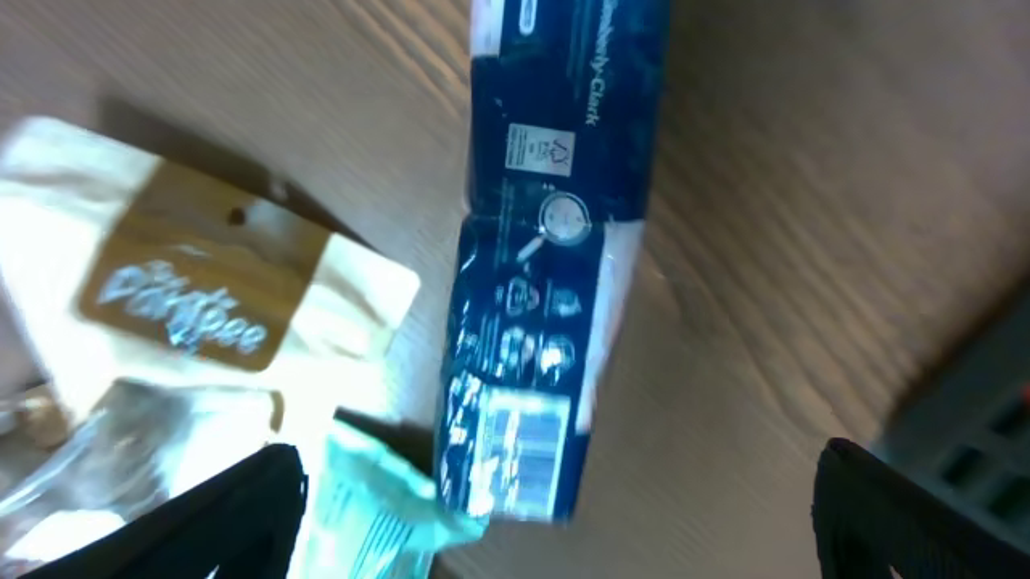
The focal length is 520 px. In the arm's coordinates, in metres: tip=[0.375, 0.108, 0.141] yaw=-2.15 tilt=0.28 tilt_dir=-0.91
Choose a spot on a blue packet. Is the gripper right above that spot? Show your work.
Blue packet: pixel (547, 290)
Going straight down, the gripper lands at: (491, 343)
Error right in the picture ≈ 0.019 m
Error up in the picture ≈ 0.018 m
Picture right, in the arm's axes = (cos(yaw), sin(yaw)) = (cos(-2.15), sin(-2.15)) = (-0.547, -0.837)
Picture up, in the arm's axes = (-sin(yaw), cos(yaw)) = (0.837, -0.547)
Move = error right * picture right + error up * picture up = 0.019 * (-0.547, -0.837) + 0.018 * (0.837, -0.547) = (0.005, -0.026) m
New position = tip + move = (0.375, 0.108) + (0.005, -0.026) = (0.380, 0.082) m
Distance to move = sqrt(0.005^2 + (-0.026)^2) = 0.026 m
Lined up (within 0.02 m)? 0.026 >= 0.02, so no
